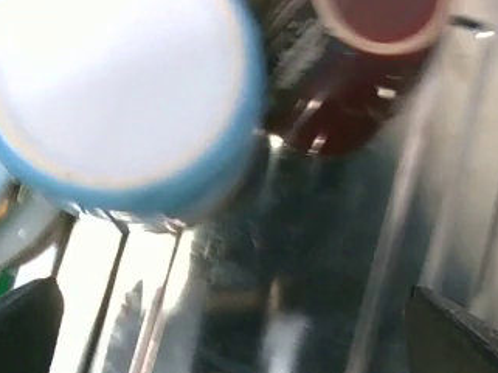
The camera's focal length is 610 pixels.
> Getting the brown cup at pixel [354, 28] to the mug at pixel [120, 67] means moving it which way on screen, right or left?
A: left
B: right
A: left
> Would going 0.022 meters forward leave the gripper's fingertips short of the mug?
A: No
B: Yes
B: Yes
